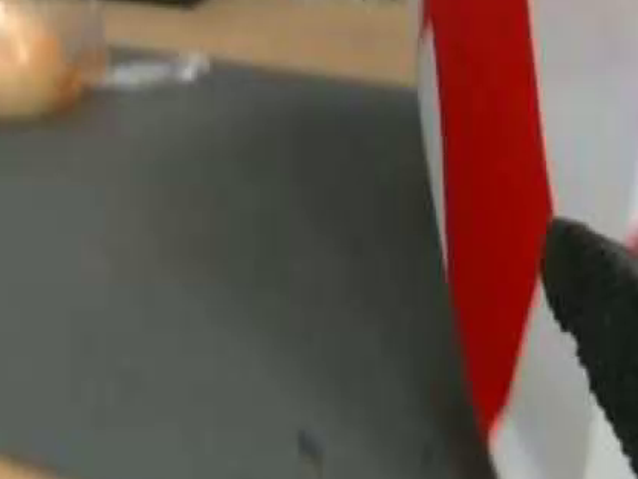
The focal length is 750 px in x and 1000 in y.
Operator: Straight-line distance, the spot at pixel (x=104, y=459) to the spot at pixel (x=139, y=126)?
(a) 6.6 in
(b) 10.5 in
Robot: (b)
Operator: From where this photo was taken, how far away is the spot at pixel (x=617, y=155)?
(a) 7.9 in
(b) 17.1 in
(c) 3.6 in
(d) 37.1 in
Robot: (a)
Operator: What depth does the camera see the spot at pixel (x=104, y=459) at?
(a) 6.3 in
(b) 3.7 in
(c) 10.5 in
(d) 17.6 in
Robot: (c)
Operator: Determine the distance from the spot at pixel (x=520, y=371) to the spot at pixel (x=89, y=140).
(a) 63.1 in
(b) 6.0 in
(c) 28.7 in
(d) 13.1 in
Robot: (d)
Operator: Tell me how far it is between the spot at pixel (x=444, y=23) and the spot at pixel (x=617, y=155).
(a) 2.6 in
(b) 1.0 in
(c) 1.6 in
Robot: (a)
